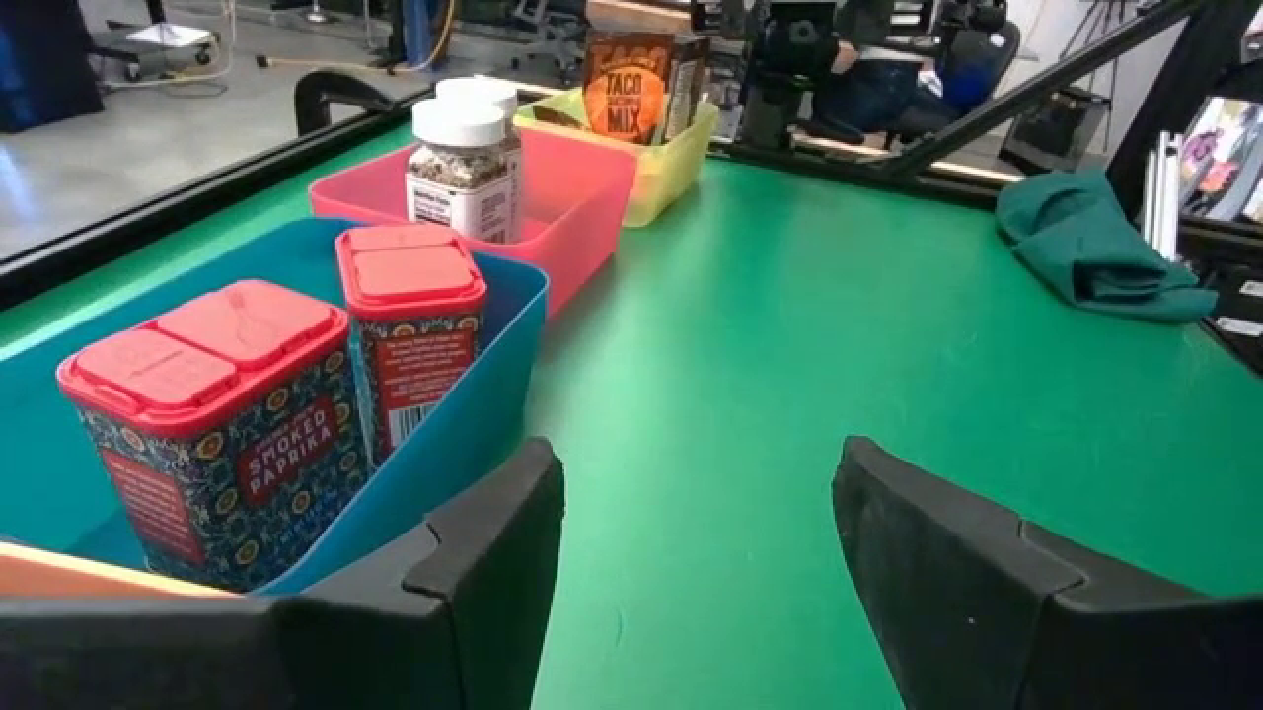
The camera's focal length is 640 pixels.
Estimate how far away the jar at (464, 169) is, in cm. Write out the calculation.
True size ≈ 5.1 cm
Edge pixels: (409, 163), (507, 174)
Size in the image = √((507 − 409)² + (174 − 163)²) = 99 px
Depth = focal length × true size ÷ size in the image = 640 × 5.1 ÷ 99 = 33.0 cm
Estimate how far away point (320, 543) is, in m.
0.16
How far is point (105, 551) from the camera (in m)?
0.22
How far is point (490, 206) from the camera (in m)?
0.35
